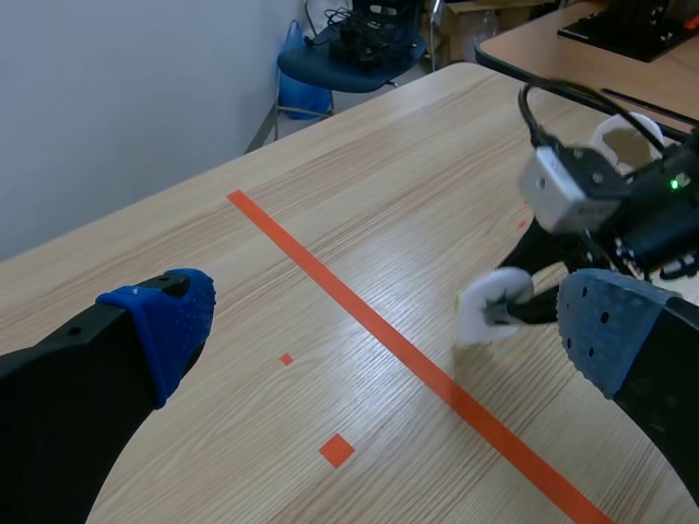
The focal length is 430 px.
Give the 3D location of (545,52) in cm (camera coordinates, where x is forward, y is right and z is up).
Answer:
(82.7, 37.4, 42.3)

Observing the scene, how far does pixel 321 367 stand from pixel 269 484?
10.1cm

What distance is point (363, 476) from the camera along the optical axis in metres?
0.314

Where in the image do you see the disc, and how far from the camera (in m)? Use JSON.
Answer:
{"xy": [488, 307], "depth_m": 0.316}

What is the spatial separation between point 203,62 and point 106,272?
1111mm

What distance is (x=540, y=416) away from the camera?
34.3cm

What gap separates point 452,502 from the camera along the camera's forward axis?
30.2 centimetres

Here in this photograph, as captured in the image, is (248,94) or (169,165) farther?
(248,94)

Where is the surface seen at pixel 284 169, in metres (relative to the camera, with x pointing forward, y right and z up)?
(0.570, -0.091, 0.133)

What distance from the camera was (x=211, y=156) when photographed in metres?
1.504

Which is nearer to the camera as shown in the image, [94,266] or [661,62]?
[94,266]

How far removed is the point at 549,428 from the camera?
0.336 metres

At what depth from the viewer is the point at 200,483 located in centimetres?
31.2

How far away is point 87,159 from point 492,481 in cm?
103.8

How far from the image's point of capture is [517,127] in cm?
64.2

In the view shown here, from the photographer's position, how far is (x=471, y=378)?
0.366 metres

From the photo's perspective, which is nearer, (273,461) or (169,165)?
(273,461)

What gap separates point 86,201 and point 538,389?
1021 mm
